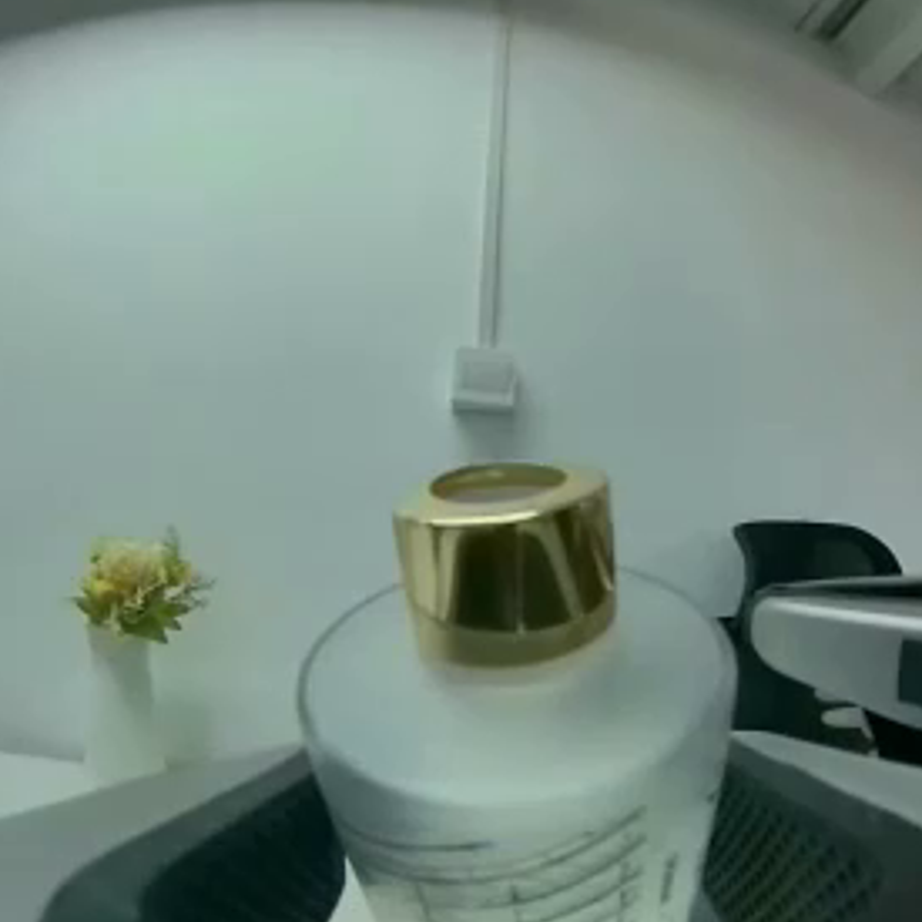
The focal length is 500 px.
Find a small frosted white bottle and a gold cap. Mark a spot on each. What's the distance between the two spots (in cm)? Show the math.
Small frosted white bottle: pixel (514, 809), depth ≈ 5.2 cm
Gold cap: pixel (504, 561), depth ≈ 5.8 cm
Gap across the image ≈ 2.8 cm
Depth gap = 5.8 - 5.2 = 0.6 cm
Distance = sqrt(gap across the image^2 + depth gap^2) = sqrt(2.8^2 + 0.6^2) = 2.9 cm
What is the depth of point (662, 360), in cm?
78.5
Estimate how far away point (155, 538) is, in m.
0.585
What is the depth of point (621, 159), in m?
0.841
